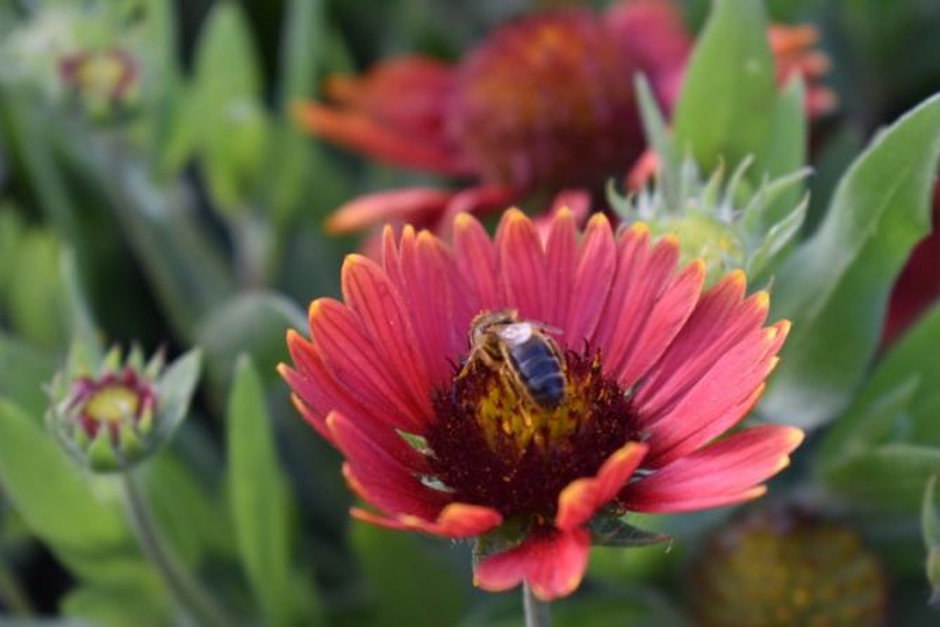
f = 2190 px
<question>How far does the pink petal at [715, 473] extend at its longest?</question>
<answer>0.021 m</answer>
<question>How much length does the green flower bud at [720, 217] have?</question>
<answer>0.025 m</answer>
<question>Report the depth value at the green flower bud at [720, 217].</question>
<answer>0.282 m</answer>
<question>Quick check: width of the flower disc florets at [524, 437]?</question>
<answer>0.025 m</answer>
<question>What's the distance to the pink petal at [715, 473] from the camera position?</question>
<answer>0.241 m</answer>
